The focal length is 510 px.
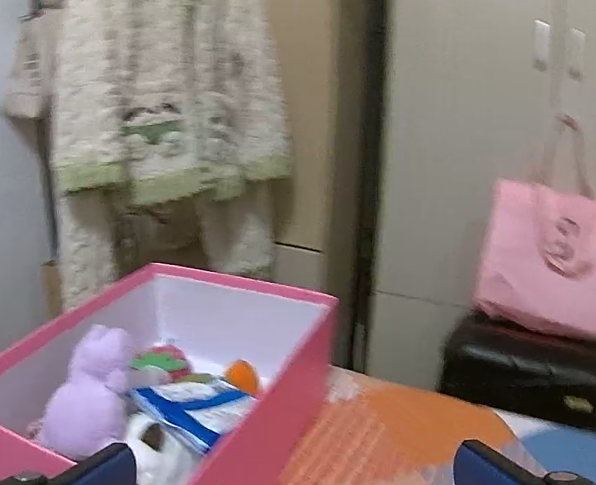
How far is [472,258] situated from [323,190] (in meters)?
0.418

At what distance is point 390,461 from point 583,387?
604 millimetres

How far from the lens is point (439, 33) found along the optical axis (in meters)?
0.993

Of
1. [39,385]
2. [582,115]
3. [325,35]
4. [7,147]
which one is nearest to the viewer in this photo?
[39,385]

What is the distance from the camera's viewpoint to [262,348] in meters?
0.521

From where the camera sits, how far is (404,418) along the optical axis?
480 millimetres

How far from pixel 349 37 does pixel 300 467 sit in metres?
1.124

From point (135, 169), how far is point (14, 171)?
0.671 m

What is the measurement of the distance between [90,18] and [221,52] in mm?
335

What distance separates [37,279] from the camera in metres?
1.489

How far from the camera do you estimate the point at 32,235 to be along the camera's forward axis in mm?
1449

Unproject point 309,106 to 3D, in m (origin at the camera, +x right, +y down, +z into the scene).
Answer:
(0.029, -0.341, 1.264)

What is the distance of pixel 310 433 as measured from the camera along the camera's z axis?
1.485 ft

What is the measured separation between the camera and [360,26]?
50.61 inches

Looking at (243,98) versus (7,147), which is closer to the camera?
(243,98)

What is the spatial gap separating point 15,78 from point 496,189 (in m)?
1.270

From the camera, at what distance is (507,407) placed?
0.887 m

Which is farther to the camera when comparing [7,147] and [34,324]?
[34,324]

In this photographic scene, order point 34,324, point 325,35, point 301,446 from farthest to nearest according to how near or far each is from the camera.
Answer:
1. point 34,324
2. point 325,35
3. point 301,446

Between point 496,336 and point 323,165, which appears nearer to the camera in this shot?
point 496,336

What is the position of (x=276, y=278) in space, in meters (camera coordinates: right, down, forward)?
(-0.060, 0.100, 1.435)

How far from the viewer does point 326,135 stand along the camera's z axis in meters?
1.266

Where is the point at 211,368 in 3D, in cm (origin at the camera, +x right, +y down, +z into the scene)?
(-9.4, 13.5, 54.3)
